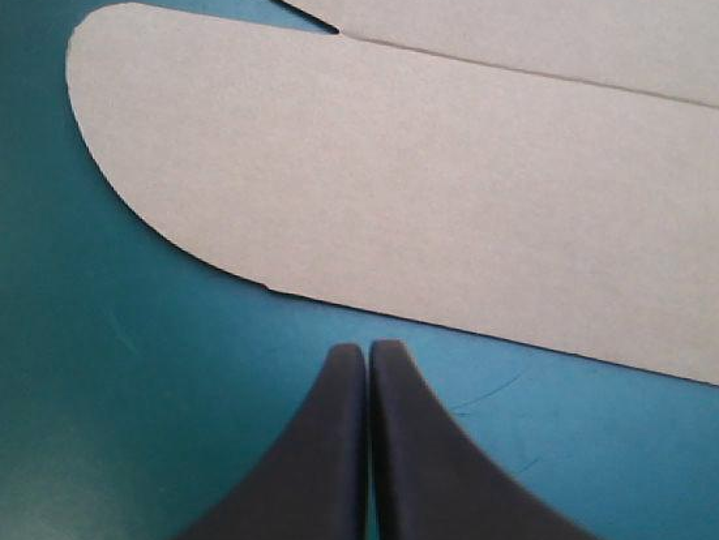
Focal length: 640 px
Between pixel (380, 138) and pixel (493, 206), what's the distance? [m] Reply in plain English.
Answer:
They're about 0.045 m apart.
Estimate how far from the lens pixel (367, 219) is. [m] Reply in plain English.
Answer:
Roughly 0.213 m from the viewpoint.
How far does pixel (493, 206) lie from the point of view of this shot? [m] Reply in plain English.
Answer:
0.218 m or so.
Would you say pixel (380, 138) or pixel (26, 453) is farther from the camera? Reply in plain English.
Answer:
Pixel (380, 138) sits farther back.
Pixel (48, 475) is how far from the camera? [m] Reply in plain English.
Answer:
Roughly 0.189 m.
